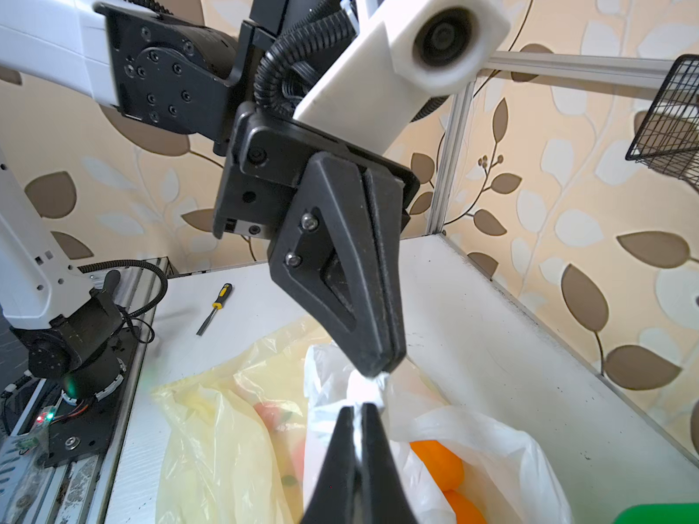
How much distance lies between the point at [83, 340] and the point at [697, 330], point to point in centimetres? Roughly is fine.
80
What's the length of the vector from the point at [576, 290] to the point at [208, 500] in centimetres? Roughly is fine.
63
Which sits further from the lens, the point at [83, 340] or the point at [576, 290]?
point at [576, 290]
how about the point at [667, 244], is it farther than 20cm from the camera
Yes
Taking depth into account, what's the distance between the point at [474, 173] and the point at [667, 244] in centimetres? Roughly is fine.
40
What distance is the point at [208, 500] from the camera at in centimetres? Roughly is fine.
31
